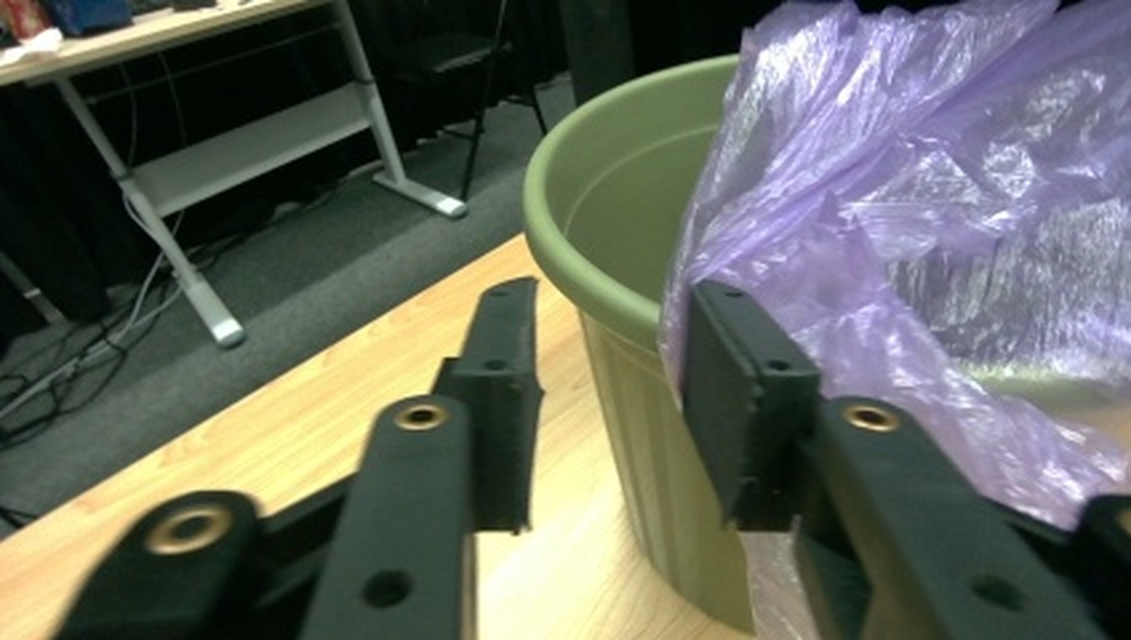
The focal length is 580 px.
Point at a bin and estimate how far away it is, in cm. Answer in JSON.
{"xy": [614, 169], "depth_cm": 26.9}
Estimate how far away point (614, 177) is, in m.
0.270
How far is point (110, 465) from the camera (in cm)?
127.0
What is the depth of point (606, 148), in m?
0.260
